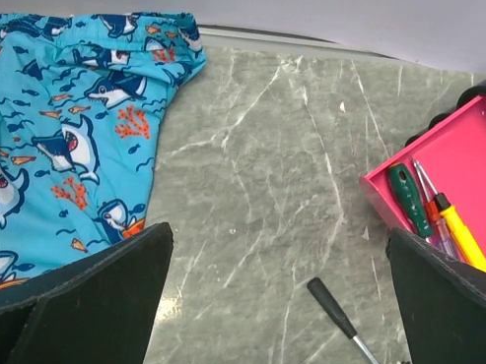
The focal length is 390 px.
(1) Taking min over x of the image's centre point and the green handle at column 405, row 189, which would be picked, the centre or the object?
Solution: the centre
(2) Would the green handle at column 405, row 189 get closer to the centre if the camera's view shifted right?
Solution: yes
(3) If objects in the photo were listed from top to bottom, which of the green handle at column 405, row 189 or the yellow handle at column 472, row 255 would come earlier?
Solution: the green handle
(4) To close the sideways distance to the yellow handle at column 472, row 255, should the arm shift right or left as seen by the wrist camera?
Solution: right
